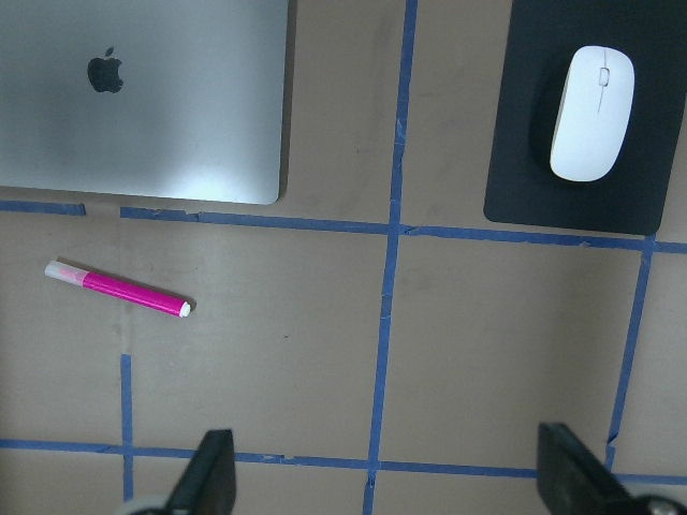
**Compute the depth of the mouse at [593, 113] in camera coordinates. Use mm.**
That's 416 millimetres.

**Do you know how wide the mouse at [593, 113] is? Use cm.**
Maybe 6.2 centimetres.

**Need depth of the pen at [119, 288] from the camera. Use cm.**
It's roughly 45.6 centimetres from the lens.

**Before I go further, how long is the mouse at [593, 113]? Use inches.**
I'd say 4.5 inches.

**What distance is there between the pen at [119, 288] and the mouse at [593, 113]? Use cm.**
It comes to 44.4 centimetres.

